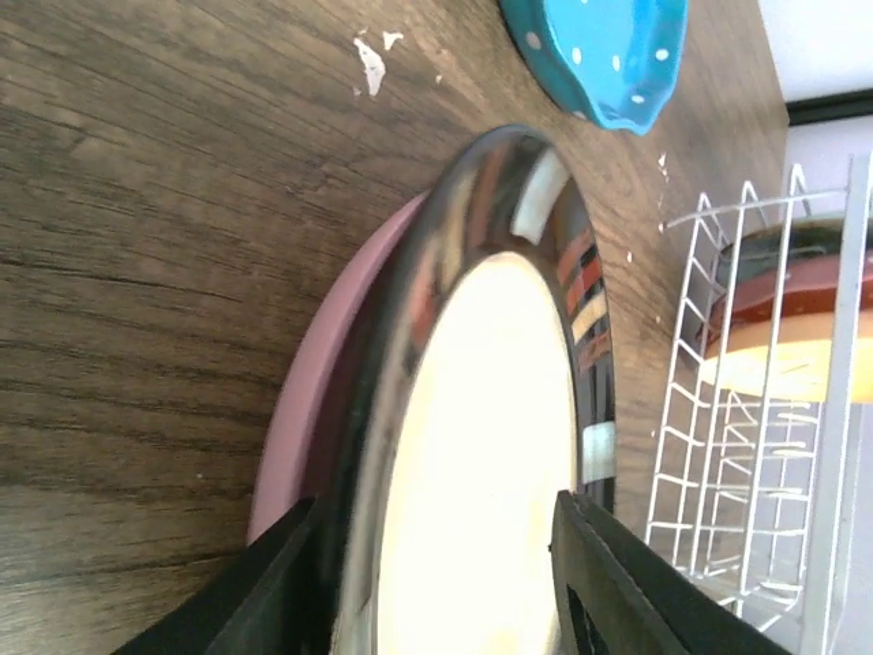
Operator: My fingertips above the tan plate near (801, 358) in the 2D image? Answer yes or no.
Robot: No.
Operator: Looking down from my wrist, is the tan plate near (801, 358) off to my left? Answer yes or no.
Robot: No
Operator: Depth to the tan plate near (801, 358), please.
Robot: It's about 14.5 inches away.
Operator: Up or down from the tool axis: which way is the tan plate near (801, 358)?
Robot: It's down in the gripper's frame.
